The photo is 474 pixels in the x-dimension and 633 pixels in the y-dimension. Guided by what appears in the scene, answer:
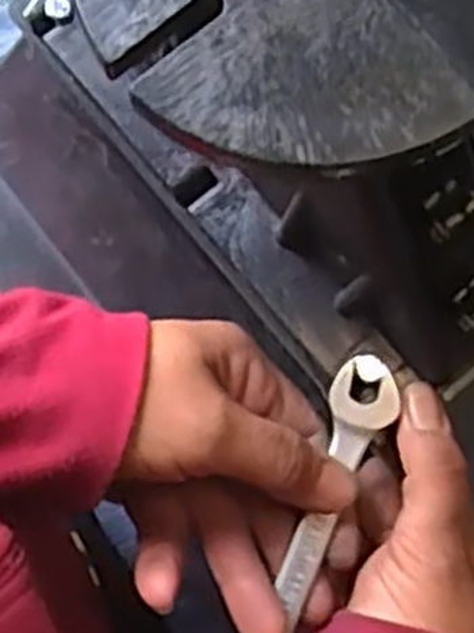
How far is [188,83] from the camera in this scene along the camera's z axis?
0.748 feet

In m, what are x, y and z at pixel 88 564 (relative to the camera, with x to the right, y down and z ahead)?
(-0.061, 0.101, 0.421)

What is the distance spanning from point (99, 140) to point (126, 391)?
0.15 meters

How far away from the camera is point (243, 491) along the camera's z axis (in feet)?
1.20

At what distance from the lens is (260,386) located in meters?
0.35

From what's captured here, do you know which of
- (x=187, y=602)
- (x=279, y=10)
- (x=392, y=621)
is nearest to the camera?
(x=279, y=10)

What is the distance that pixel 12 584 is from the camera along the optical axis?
30.9 cm

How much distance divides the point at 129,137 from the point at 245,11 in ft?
0.50

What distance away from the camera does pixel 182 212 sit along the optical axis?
37.8cm

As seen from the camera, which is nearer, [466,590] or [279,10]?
[279,10]

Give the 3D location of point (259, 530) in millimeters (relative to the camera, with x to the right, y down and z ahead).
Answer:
(7, 73, 360)

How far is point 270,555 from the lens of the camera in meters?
0.36

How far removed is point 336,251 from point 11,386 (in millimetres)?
115

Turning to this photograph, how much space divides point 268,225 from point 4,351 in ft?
0.38

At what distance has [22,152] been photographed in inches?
17.09

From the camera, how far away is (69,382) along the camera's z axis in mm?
307

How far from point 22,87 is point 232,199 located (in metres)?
0.12

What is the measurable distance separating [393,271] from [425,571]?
0.10 m

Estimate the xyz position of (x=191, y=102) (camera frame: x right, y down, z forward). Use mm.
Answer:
(-10, -49, 228)

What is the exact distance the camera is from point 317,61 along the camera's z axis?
0.23 metres

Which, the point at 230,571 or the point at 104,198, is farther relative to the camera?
the point at 104,198

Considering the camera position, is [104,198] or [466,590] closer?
[466,590]

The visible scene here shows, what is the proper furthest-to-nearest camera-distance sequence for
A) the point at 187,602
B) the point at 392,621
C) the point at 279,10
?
the point at 187,602 → the point at 392,621 → the point at 279,10
